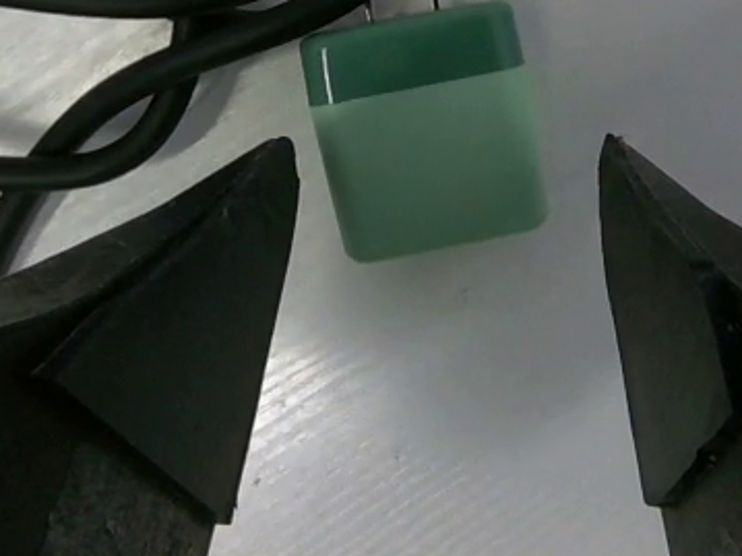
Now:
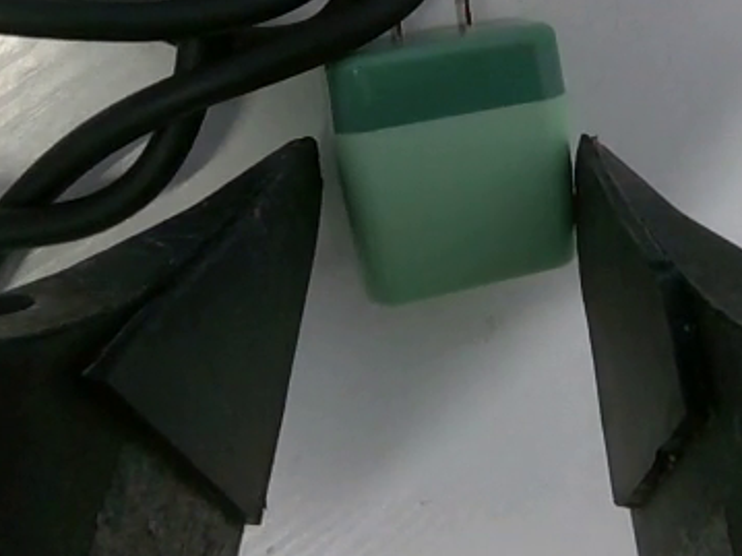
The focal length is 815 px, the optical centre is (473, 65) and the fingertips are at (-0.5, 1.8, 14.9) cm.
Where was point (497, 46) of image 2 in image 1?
[454, 21]
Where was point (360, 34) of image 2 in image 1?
[328, 12]
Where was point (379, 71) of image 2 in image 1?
[344, 46]
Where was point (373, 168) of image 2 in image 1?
[342, 136]
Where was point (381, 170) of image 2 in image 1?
[350, 138]
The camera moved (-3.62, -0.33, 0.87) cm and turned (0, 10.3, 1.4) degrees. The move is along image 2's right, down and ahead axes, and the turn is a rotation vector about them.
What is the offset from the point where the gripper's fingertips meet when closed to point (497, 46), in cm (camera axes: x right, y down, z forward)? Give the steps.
In image 1: (454, 21)
Lens distortion: small
Corrected for the turn = (454, 21) rotated by (0, -10.3, -1.4) degrees = (304, 22)
Disparity in x = 304 - 497 = -193 px
Pixels from centre = 304 - 473 = -169 px
Depth = (focal length · move right - pixels from centre · move ahead) / disparity = (815 · (-3.62) - (-169) · 0.87) / (-193) = (-2950.3 - (-147.03)) / (-193) = -2803.27 / (-193) = 14.5 cm
Right of the camera = (x - centre x) · depth / focal length = (497 - 473) · 14.5 / 815 = 0.4 cm
Down from the camera = (y - centre y) · depth / focal length = (46 - 65) · 14.5 / 815 = -0.3 cm
From the fingertips = (right, down, depth) - fingertips = (0.4, -0.3, 14.5) - (-0.5, 1.8, 14.9) = (0.9, -2.1, -0.4) cm
Would closing now pinch that exact spot? maybe
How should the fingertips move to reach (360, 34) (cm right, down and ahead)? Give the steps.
In image 1: (328, 12)
Lens distortion: small
Corrected for the turn = (328, 12) rotated by (0, -10.3, -1.4) degrees = (169, 15)
Disparity in x = 169 - 360 = -191 px
Pixels from centre = 169 - 473 = -304 px
Depth = (focal length · move right - pixels from centre · move ahead) / disparity = (815 · (-3.62) - (-304) · 0.87) / (-191) = (-2950.3 - (-264.48)) / (-191) = -2685.82 / (-191) = 14.1 cm
Right of the camera = (x - centre x) · depth / focal length = (360 - 473) · 14.1 / 815 = -2.0 cm
Down from the camera = (y - centre y) · depth / focal length = (34 - 65) · 14.1 / 815 = -0.5 cm
From the fingertips = (right, down, depth) - fingertips = (-2.0, -0.5, 14.1) - (-0.5, 1.8, 14.9) = (-1.5, -2.3, -0.8) cm
Would closing now pinch that exact spot? no
